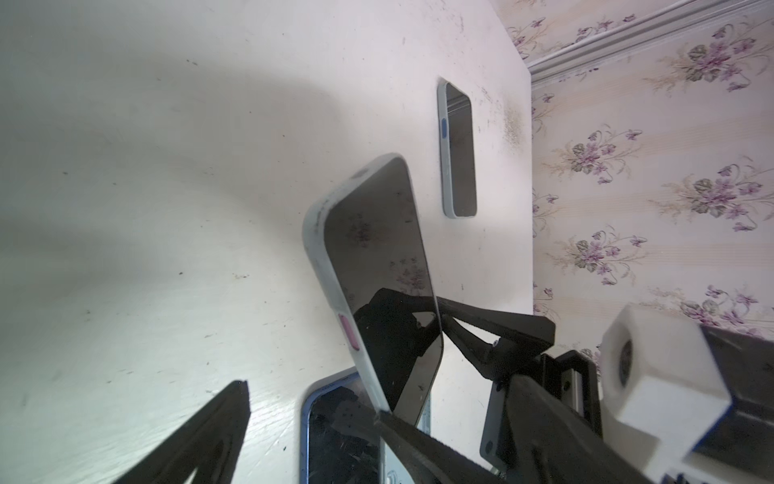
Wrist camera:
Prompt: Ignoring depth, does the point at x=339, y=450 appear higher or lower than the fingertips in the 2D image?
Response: lower

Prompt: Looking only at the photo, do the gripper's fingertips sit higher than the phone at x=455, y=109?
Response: no

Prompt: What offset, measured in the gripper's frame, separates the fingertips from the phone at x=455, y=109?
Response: right: 9.3 cm / up: 7.1 cm / forward: 29.3 cm

